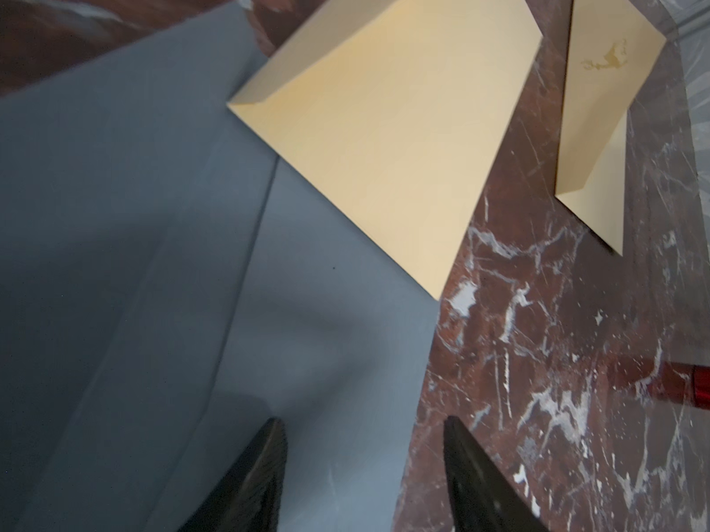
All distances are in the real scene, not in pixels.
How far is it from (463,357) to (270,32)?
155mm

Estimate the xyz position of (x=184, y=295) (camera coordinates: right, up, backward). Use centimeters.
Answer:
(-5.0, -0.8, -8.9)

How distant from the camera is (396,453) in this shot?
0.403ft

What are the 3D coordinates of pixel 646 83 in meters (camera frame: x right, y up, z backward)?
(0.353, 0.207, -0.348)

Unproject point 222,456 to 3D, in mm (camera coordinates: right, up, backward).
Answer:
(-39, -53, -91)

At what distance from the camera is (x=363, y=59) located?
5.09 inches

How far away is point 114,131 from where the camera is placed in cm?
8.4

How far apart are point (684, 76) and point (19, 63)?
75.5 cm

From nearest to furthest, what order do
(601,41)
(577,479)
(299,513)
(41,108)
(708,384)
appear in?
(41,108)
(299,513)
(577,479)
(601,41)
(708,384)

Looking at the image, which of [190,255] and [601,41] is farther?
[601,41]

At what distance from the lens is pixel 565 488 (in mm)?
184

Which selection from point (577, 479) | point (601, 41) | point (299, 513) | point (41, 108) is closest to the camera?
point (41, 108)

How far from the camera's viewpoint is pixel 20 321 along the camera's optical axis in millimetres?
72

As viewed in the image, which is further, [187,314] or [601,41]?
[601,41]

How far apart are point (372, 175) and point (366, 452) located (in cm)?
10.4

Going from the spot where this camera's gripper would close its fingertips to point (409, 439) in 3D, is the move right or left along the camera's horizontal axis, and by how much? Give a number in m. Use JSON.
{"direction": "right", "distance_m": 0.020}

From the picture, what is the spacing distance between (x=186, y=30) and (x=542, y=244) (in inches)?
8.33

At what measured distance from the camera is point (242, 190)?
0.327 ft

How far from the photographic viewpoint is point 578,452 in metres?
0.20

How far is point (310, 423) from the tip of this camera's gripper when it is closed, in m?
0.02

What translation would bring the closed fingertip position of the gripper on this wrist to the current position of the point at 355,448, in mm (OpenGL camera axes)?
(-3, -15, -18)

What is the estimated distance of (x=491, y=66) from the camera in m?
0.18

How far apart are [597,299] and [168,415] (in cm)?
28.3

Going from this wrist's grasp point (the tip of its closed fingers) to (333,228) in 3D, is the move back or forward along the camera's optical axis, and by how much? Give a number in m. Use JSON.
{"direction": "forward", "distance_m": 0.020}

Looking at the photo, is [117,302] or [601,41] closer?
[117,302]

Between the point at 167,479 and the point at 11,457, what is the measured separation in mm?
33

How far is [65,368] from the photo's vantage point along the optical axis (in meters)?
0.07
